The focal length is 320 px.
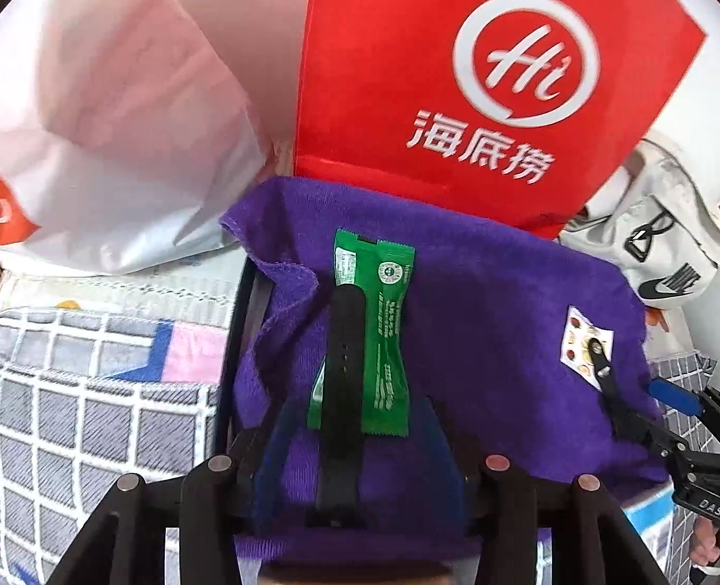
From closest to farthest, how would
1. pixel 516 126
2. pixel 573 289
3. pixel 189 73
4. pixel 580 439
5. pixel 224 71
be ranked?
1. pixel 189 73
2. pixel 224 71
3. pixel 516 126
4. pixel 580 439
5. pixel 573 289

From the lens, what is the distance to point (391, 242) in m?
0.22

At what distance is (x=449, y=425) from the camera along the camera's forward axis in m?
0.09

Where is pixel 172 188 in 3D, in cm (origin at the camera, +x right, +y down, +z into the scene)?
(-9.5, -5.5, 13.8)

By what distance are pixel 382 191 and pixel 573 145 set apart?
0.445 ft

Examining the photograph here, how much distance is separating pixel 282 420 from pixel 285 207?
13.9 centimetres

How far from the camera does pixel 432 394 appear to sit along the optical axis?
0.18 meters

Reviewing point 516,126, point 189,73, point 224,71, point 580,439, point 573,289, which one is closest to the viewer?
point 189,73

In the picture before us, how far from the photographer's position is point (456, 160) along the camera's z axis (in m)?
0.18

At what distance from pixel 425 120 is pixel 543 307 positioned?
0.17 m

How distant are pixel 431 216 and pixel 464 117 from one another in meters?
0.07

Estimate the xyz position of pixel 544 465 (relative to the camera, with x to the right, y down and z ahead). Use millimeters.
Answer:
(128, 115, 170)

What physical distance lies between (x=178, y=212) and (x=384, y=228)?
131 millimetres

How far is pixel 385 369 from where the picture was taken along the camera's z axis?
0.579ft

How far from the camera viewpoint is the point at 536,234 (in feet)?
0.78

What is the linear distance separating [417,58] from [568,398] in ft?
0.82

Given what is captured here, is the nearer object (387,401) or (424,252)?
(387,401)

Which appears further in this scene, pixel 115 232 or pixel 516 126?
pixel 516 126

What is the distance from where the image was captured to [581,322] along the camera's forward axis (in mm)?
238

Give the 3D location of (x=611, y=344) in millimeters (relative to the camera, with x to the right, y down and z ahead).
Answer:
(239, 43, 233)

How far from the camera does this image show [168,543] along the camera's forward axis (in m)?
0.11

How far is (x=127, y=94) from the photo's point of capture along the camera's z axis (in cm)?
8.3
